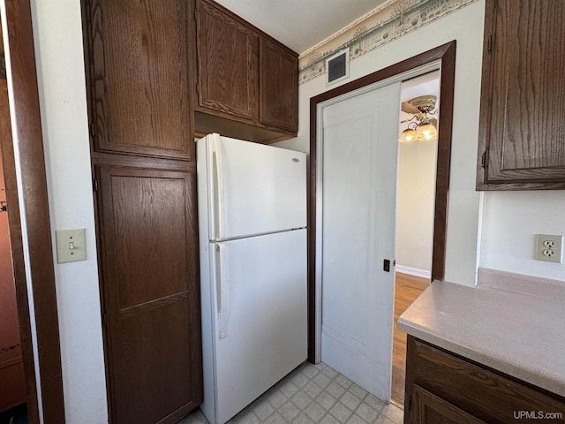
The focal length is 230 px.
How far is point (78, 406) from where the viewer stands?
0.99m

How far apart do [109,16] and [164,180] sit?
0.75 meters

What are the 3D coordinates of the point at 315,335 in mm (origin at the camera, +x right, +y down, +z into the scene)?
(274, 1020, 1907)

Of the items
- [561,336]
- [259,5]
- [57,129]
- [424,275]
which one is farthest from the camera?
[424,275]

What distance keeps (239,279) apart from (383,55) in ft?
5.34

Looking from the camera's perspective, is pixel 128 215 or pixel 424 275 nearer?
pixel 128 215

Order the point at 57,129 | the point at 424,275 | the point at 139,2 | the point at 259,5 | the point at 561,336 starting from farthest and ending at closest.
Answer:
the point at 424,275, the point at 259,5, the point at 139,2, the point at 57,129, the point at 561,336

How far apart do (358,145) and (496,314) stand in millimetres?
1163

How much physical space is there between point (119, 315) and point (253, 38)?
184 centimetres

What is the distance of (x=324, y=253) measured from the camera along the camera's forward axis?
1.88 m

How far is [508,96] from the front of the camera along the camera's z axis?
917 millimetres

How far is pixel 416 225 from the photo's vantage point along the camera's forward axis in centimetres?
387

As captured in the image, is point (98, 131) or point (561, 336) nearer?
point (561, 336)

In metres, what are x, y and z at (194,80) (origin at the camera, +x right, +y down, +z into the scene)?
(-0.50, -0.75, 1.32)

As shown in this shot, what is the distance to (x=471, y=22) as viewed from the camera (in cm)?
110

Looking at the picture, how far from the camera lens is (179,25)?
1.25 m

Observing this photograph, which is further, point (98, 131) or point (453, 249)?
point (453, 249)

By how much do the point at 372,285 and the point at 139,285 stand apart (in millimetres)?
1426

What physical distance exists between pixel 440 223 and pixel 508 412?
78 cm

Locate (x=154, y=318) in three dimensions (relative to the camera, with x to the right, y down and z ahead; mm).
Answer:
(-690, 575, 1245)

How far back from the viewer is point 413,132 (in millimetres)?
3027

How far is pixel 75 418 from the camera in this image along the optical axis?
0.99m

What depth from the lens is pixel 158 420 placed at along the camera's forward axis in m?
1.29
